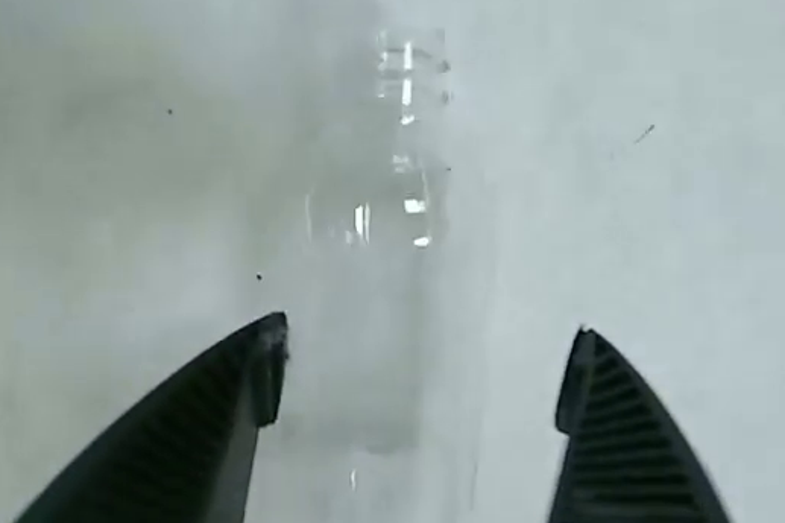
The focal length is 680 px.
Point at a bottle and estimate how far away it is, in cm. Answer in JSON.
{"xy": [384, 479], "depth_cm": 18.4}
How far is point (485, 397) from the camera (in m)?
0.17
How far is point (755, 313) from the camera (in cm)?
16.4
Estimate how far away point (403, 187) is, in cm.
15.5
